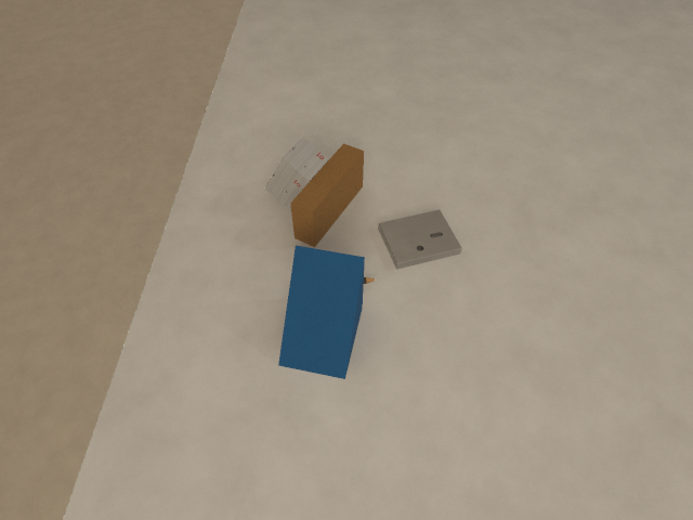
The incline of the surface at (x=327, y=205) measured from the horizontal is 89°.
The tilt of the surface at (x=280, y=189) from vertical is 0°.
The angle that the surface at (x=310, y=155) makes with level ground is 28°.
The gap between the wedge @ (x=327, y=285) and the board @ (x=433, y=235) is 0.076 metres.
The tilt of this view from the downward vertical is 39°.
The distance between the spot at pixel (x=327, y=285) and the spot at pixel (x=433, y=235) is 0.203 metres.
